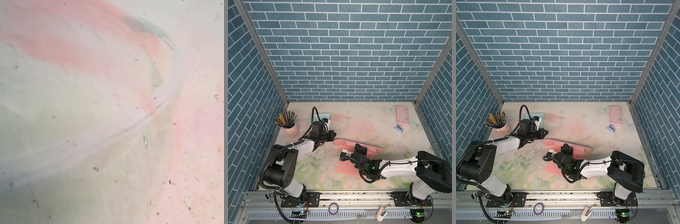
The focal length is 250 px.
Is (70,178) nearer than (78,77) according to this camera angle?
Yes

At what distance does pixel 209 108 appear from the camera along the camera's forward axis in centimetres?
24.3

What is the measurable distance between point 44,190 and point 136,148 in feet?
0.238

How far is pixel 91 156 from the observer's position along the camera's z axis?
17.6cm

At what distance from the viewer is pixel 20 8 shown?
0.205 metres

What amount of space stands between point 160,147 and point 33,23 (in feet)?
0.411

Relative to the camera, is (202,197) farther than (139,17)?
No

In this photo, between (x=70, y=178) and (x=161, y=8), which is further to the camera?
(x=161, y=8)

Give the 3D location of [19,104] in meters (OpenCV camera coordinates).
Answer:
(-0.056, -0.002, 0.174)

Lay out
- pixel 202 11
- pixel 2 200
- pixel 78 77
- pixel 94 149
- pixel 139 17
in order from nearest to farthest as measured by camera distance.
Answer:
pixel 2 200 → pixel 94 149 → pixel 78 77 → pixel 139 17 → pixel 202 11

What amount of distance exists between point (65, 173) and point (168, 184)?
7.9cm

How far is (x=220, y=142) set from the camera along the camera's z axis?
0.758ft

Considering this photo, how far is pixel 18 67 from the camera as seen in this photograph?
0.185 meters

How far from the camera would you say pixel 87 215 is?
0.157 meters

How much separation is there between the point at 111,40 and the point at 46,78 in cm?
6.8

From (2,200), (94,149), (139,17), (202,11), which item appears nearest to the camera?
(2,200)

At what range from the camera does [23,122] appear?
0.170m

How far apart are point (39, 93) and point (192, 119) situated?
0.432ft

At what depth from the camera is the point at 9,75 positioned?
0.180 meters

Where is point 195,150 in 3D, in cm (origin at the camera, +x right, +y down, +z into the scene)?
(7.6, 3.3, 21.4)

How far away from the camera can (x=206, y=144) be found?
0.222 metres

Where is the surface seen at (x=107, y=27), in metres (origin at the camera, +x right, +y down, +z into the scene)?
(-0.001, -0.064, 0.231)

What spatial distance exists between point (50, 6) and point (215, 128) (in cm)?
17.2
